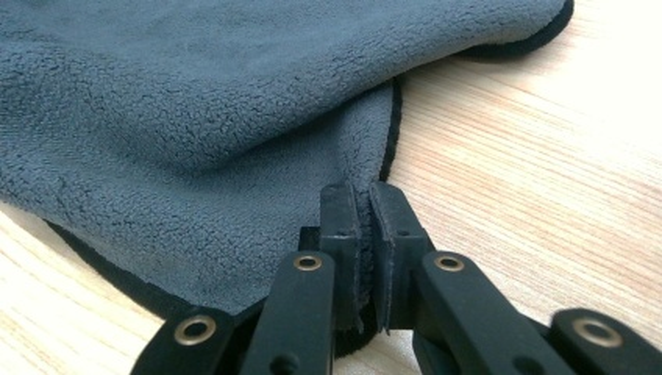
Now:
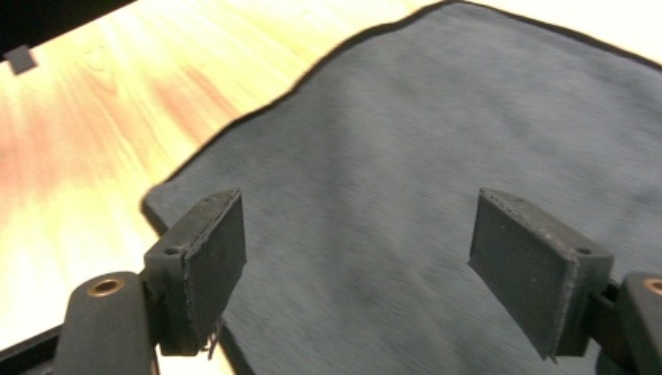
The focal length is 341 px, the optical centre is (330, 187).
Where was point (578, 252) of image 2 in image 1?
on the gripper
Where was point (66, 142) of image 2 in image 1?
out of view
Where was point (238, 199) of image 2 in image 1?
on the gripper
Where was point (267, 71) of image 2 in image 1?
out of view
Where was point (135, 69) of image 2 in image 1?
out of view
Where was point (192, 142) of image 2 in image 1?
out of view
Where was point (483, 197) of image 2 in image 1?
on the gripper
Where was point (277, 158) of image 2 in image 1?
out of view
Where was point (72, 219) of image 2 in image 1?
out of view
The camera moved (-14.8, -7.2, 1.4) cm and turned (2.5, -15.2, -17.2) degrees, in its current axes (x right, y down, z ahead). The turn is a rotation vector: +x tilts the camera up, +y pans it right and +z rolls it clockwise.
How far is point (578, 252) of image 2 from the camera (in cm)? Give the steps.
Match in image 1: it moves with the camera, so can't triangulate
Depth ≈ 6.5 cm
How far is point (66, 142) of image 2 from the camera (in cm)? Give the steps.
Match in image 1: out of view, so can't triangulate
Depth ≈ 24.9 cm
